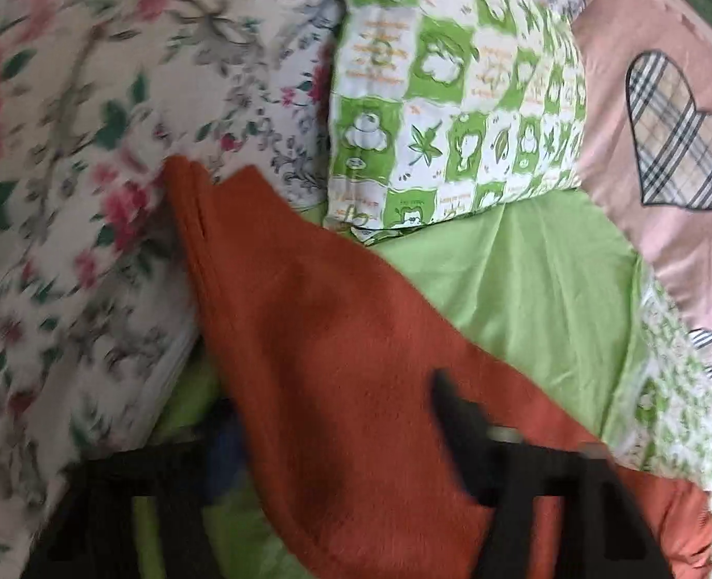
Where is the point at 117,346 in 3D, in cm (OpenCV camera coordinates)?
(-8.2, 2.0, 8.6)

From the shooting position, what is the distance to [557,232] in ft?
0.90

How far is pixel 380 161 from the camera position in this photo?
156mm

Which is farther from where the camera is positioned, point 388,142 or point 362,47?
point 388,142

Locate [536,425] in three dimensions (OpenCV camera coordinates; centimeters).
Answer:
(10.1, 7.5, 14.6)

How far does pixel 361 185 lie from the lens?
165 mm

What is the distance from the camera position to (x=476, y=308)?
18.2 centimetres

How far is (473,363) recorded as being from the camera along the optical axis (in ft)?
0.52

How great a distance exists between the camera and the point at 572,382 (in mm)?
179

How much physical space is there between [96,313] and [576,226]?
0.41 meters

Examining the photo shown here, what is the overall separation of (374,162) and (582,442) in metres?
0.21

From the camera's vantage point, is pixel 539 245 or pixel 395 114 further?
pixel 539 245

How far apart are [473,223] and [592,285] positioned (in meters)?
0.15

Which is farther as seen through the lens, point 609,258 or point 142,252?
point 609,258

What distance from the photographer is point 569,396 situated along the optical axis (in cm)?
17.1

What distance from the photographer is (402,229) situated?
0.610 ft

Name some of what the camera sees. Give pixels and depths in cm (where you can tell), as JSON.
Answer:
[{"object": "green checked pillow", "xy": [458, 96], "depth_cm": 14.1}, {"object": "green sheet", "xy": [535, 278], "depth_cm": 22.4}, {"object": "floral quilt", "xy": [69, 148]}]

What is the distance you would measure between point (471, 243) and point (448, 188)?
5.0 cm
